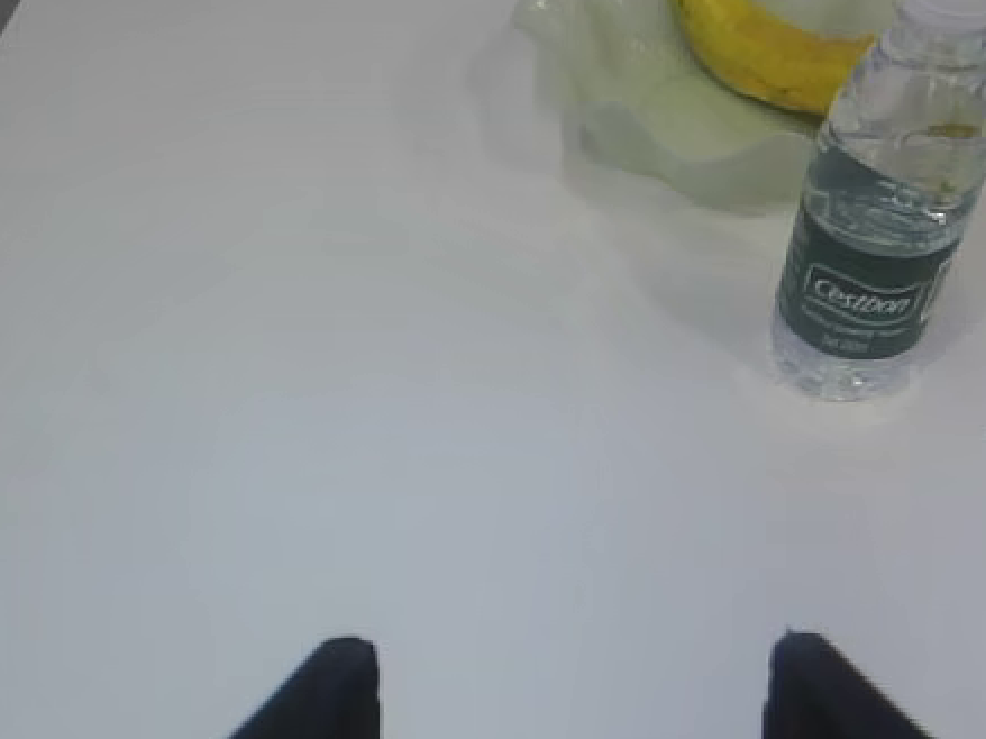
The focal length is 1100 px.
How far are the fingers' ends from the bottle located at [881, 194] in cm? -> Distance is 30 cm.
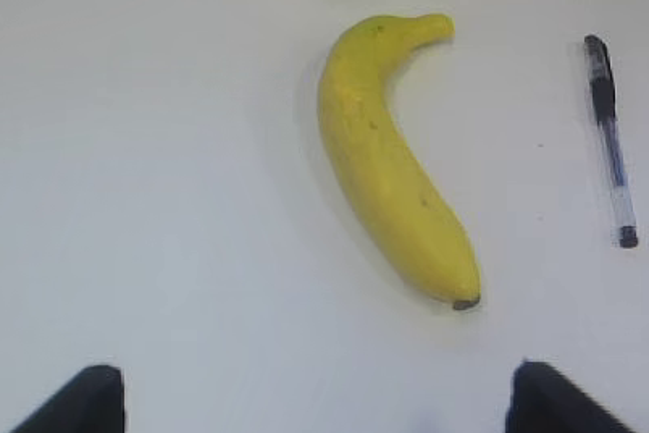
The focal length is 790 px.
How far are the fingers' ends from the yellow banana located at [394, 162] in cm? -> Distance is 27 cm.
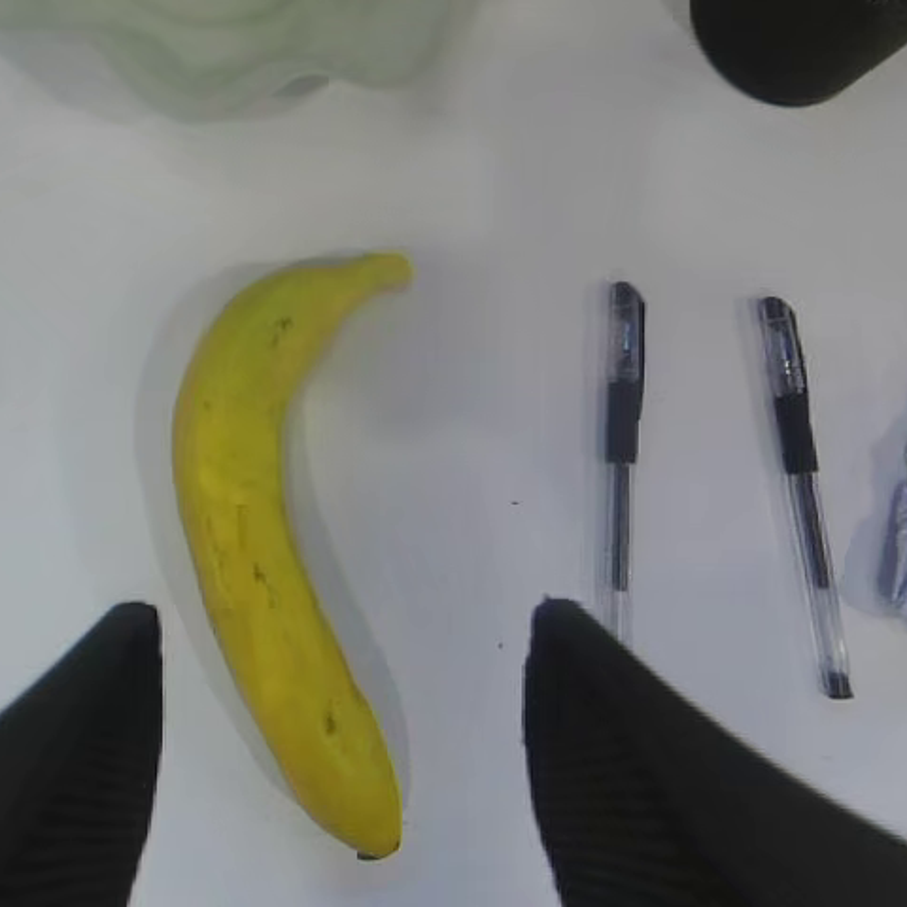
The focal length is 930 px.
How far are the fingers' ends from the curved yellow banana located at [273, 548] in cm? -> Distance is 16 cm.
